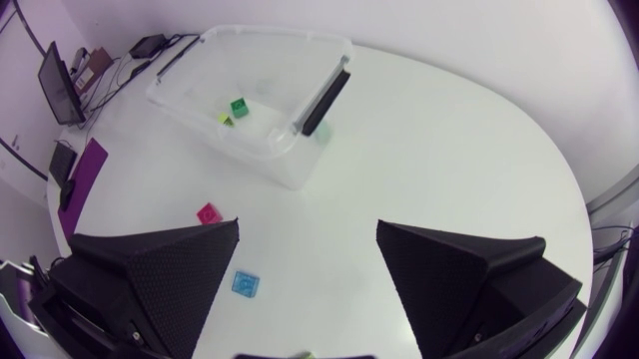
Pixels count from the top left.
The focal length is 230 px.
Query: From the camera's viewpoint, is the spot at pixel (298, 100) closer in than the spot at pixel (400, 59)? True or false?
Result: true
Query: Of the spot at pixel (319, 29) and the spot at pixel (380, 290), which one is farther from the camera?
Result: the spot at pixel (319, 29)
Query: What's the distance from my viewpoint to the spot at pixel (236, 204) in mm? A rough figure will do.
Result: 365 millimetres
